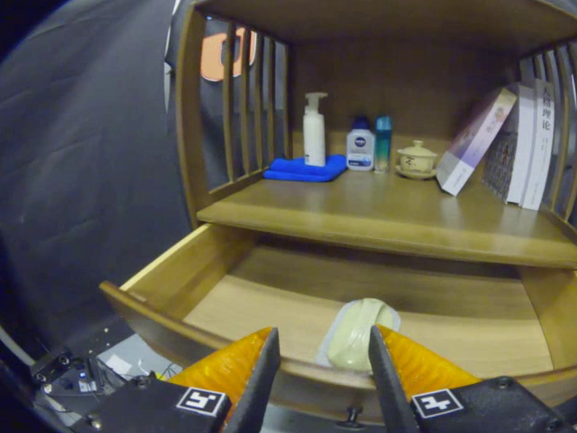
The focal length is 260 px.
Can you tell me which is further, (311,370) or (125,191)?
(125,191)

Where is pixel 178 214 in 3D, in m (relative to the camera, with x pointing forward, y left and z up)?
(1.164, 0.519, 0.020)

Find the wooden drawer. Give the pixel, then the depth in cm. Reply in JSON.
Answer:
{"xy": [185, 271], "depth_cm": 31.9}

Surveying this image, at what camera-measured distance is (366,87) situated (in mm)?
489

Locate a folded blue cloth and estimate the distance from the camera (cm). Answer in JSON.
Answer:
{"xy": [305, 169], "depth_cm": 48.5}

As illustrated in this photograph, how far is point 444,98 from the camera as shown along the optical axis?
0.428 metres

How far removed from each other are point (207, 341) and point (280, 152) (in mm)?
516

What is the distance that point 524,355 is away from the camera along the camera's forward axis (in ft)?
0.548

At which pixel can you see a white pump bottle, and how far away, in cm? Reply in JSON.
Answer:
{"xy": [314, 131], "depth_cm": 50.8}

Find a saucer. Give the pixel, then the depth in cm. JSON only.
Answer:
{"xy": [417, 177], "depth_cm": 46.0}

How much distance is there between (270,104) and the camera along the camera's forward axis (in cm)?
50.1

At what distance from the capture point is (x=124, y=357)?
76.2 centimetres

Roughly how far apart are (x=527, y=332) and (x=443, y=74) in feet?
1.840

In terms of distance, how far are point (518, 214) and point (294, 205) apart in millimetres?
348

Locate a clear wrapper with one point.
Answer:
(357,332)

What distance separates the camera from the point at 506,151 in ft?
1.057

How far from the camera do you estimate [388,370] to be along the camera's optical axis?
3.39 inches

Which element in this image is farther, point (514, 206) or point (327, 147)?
point (327, 147)

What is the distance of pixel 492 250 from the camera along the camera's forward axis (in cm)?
21.0

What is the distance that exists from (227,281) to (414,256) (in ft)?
1.017

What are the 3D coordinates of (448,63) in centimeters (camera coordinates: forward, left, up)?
(38.5, -31.2, 38.2)

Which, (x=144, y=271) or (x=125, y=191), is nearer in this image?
(x=144, y=271)
